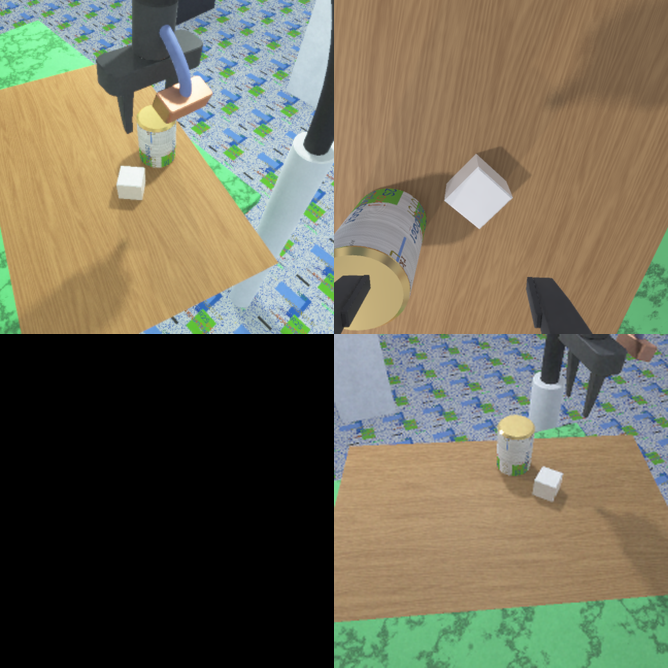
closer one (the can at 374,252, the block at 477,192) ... the can
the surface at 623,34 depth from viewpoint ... 27cm
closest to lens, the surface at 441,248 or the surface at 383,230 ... the surface at 383,230
